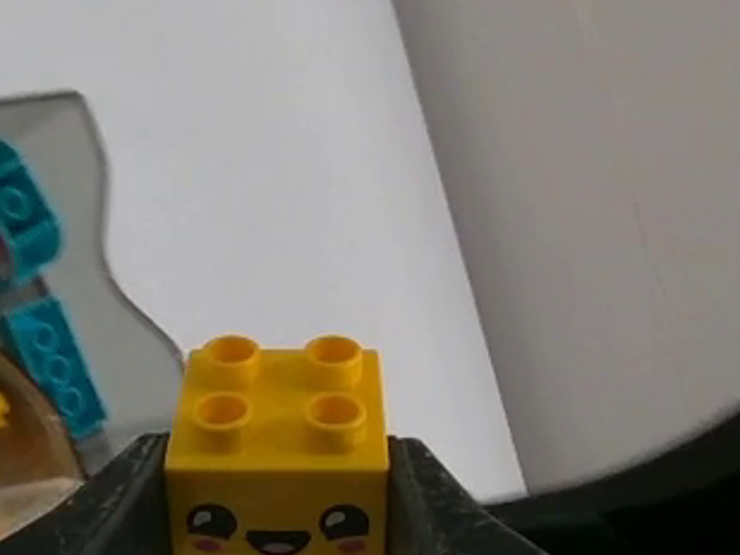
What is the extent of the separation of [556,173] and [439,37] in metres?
0.173

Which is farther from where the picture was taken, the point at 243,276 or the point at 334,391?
the point at 243,276

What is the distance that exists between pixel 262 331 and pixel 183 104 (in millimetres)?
149

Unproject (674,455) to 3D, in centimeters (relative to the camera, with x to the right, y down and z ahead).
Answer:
(7.5, 4.4, 23.2)

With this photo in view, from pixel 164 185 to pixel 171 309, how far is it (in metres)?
0.076

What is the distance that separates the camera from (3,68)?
468 mm

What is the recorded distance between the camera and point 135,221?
0.519m

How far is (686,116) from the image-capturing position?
31.68 inches

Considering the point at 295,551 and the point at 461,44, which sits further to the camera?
the point at 461,44

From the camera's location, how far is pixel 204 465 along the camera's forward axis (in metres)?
0.127

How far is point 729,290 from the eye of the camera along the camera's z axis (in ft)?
2.619

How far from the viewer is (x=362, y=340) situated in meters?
0.681

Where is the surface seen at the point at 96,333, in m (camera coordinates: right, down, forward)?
(-0.140, 0.029, 0.472)

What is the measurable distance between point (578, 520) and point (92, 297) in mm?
327

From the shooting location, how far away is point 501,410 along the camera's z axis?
844mm

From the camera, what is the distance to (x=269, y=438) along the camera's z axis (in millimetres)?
132

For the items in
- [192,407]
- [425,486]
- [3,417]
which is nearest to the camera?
[425,486]

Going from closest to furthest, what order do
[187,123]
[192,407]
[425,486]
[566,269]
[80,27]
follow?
[425,486] → [192,407] → [80,27] → [187,123] → [566,269]

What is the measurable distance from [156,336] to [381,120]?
1.166 ft

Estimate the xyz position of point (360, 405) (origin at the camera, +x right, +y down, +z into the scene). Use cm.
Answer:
(-0.2, 1.9, 13.5)

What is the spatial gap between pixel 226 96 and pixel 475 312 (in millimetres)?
331

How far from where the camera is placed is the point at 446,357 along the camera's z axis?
78.1 cm

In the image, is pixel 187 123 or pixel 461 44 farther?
pixel 461 44
